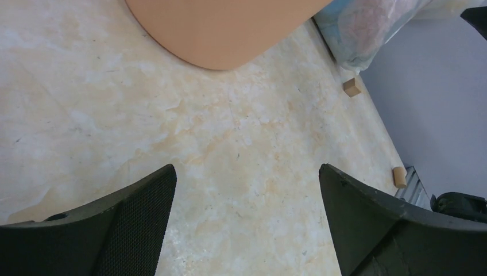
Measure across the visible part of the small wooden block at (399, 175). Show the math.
Real span ≈ 5.6 cm
Endpoints: (399, 166), (400, 188)
Span in the image = √((400 − 399)² + (188 − 166)²) = 22 px
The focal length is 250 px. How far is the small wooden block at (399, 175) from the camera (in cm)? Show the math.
Depth = focal length × real span / span in the image = 250 × 5.6 / 22 = 63.6 cm
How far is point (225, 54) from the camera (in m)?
0.31
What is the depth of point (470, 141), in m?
0.66
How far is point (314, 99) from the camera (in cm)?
49.6
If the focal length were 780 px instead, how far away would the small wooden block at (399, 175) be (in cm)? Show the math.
Depth = focal length × real span / span in the image = 780 × 5.6 / 22 = 198.5 cm
